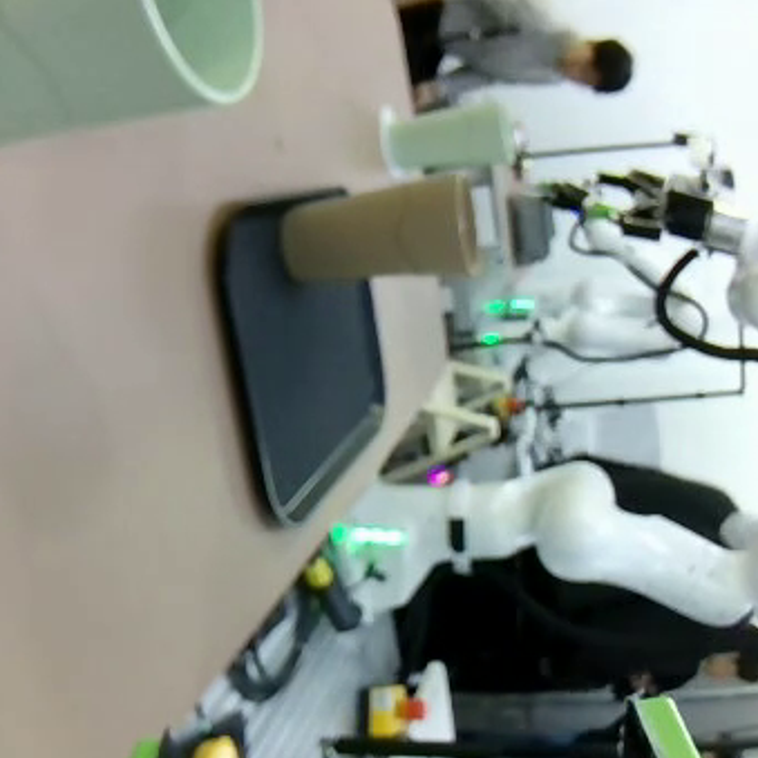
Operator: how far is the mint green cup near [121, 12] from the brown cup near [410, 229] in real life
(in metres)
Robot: Just about 0.378 m.
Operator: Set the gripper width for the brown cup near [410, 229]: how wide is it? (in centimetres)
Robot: About 6.1 cm, judging by the image.
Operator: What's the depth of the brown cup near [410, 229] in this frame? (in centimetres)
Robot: That's 55.7 cm.
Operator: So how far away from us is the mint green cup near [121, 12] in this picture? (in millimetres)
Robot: Depth: 199 mm.
